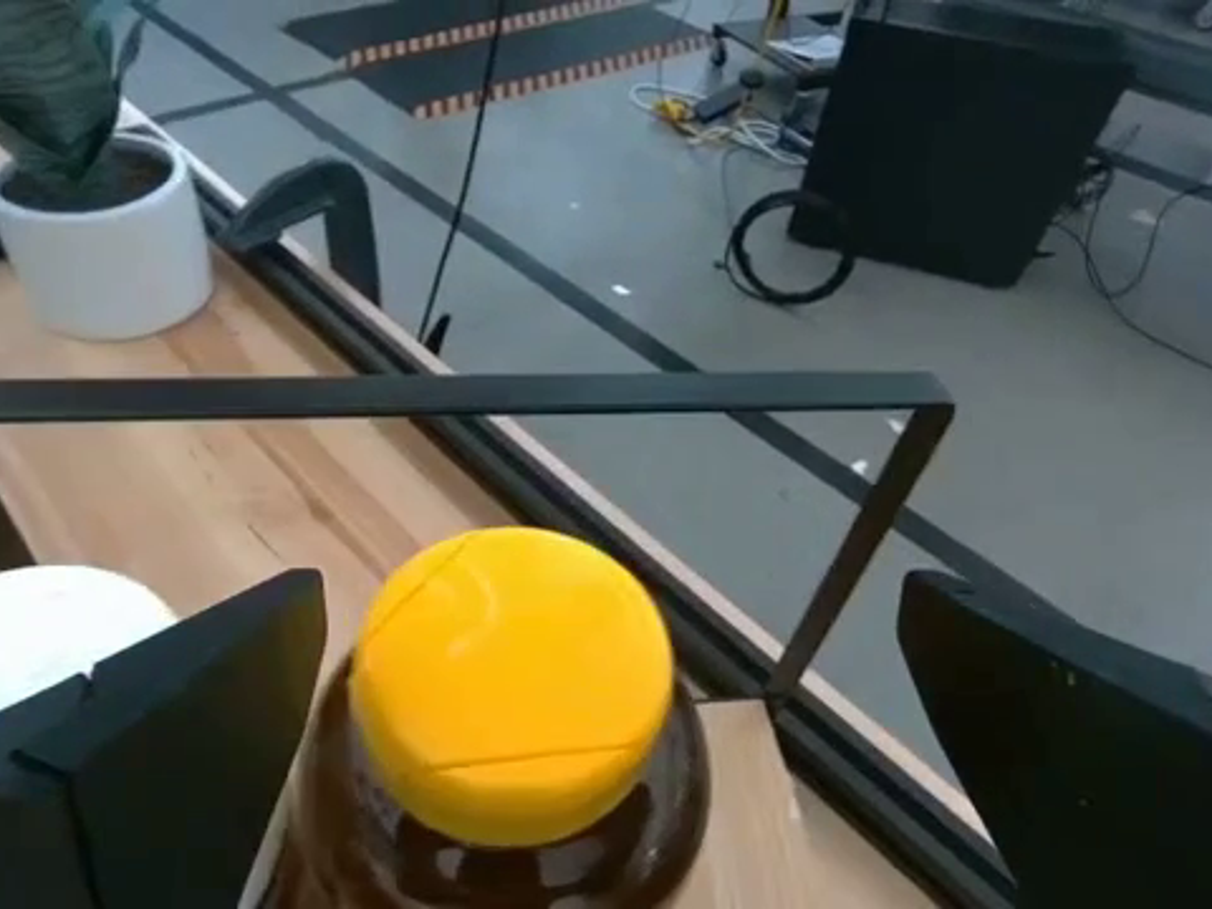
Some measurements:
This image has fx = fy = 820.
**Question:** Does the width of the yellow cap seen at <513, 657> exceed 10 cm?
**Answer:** no

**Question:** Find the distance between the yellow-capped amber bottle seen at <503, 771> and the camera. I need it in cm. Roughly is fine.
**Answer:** 11 cm

